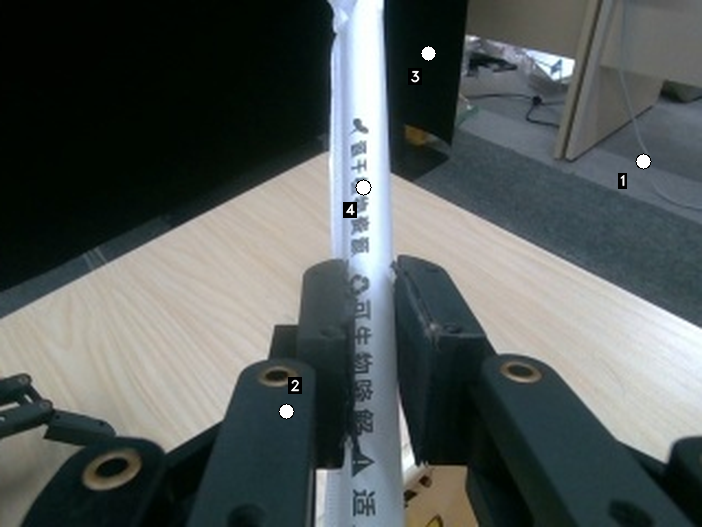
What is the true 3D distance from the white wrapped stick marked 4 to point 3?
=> 112.8 cm.
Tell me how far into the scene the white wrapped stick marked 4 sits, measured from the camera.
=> 11.2 cm.
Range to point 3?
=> 112.1 cm.
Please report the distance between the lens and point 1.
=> 154.9 cm.
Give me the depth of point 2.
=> 6.1 cm.
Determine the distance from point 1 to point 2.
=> 178.8 cm.
